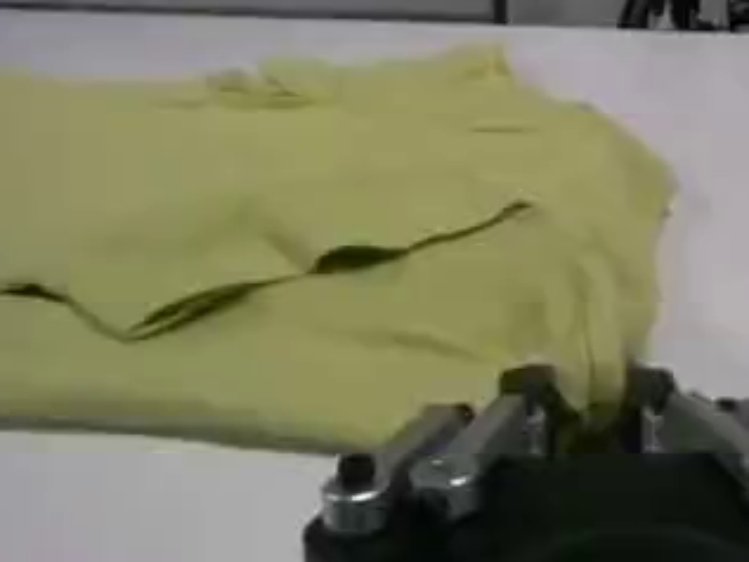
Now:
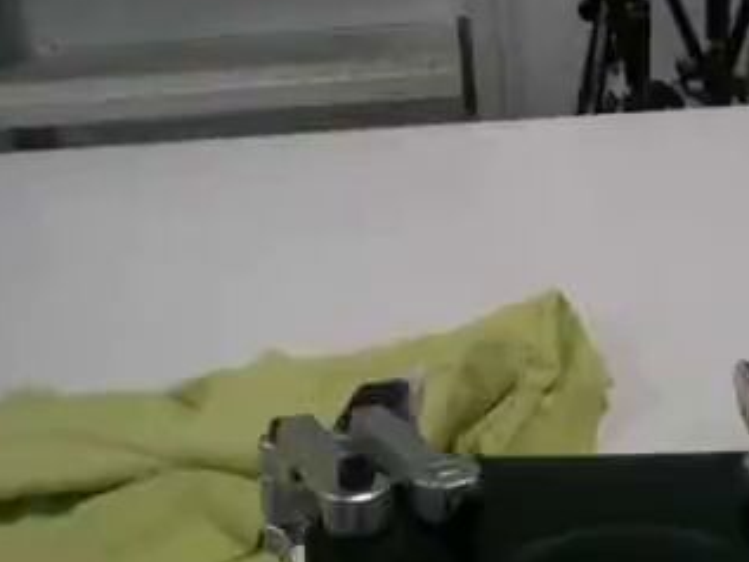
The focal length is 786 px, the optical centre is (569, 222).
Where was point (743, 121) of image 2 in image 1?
out of view
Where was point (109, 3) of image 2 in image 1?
out of view
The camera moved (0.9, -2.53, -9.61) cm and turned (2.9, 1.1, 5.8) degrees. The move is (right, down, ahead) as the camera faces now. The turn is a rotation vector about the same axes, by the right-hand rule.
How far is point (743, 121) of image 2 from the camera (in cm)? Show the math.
Match in image 1: out of view, so can't triangulate
Estimated depth ~ 70.0 cm
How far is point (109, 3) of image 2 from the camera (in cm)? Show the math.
Match in image 1: out of view, so can't triangulate
Estimated depth ~ 146.5 cm
